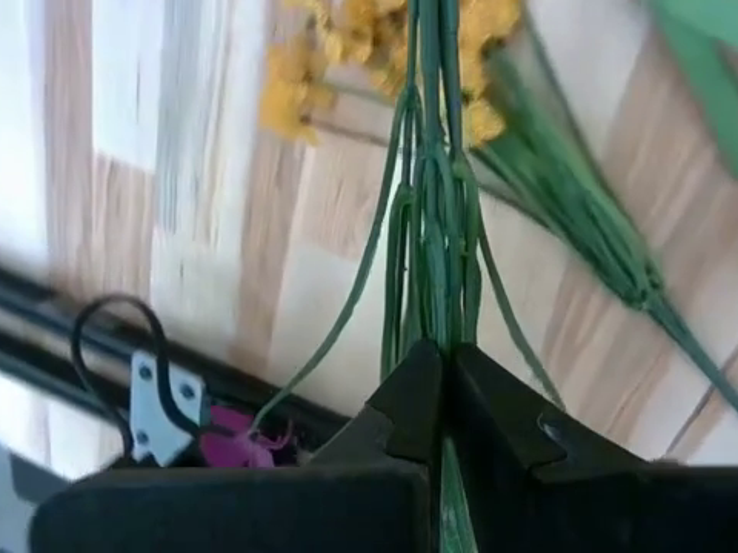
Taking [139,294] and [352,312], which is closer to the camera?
[352,312]

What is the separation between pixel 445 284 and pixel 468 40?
135 millimetres

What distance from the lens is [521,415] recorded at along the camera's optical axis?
6.9cm

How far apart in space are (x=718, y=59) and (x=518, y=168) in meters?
0.083

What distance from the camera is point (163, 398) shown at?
1.021 ft

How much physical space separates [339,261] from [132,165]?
0.137 meters

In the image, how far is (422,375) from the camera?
0.086 meters

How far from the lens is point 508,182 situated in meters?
0.218

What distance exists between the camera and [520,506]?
0.060 metres

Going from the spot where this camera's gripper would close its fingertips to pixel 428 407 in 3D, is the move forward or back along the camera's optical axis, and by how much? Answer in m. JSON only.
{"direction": "back", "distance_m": 0.036}

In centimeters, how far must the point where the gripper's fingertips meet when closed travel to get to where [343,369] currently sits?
19.7

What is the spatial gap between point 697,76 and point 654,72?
1.6 centimetres

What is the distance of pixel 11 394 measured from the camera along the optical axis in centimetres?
40.0

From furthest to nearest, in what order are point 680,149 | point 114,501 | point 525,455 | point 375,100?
1. point 375,100
2. point 680,149
3. point 525,455
4. point 114,501

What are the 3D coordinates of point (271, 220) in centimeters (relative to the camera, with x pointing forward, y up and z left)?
(28.0, 3.1, 5.4)

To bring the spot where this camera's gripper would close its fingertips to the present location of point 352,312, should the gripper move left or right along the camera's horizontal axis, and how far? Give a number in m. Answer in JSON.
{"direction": "left", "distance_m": 0.026}

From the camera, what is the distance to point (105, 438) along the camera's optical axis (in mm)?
379

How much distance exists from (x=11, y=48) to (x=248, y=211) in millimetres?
170

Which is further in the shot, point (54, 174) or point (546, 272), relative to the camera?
point (54, 174)

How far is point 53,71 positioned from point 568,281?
308mm

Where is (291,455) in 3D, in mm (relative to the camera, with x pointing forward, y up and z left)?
(298, -107, 46)

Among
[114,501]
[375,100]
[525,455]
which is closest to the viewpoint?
[114,501]

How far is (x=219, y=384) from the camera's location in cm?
30.8

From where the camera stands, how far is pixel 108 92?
0.288 meters

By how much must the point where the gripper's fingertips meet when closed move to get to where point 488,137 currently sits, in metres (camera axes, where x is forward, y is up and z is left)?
(0.097, 0.078, -0.033)

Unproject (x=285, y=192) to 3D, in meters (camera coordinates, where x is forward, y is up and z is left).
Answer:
(0.271, 0.045, 0.044)

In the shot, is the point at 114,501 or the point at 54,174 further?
the point at 54,174
